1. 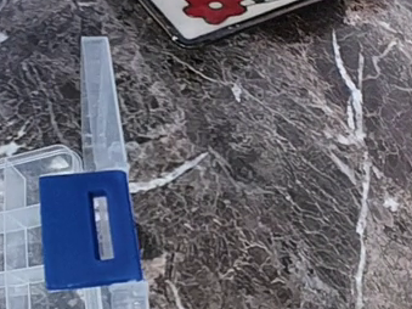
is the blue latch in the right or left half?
Left.

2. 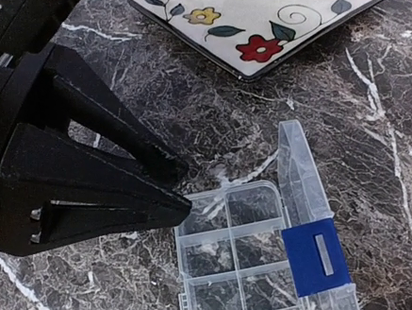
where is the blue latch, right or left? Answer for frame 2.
Right.

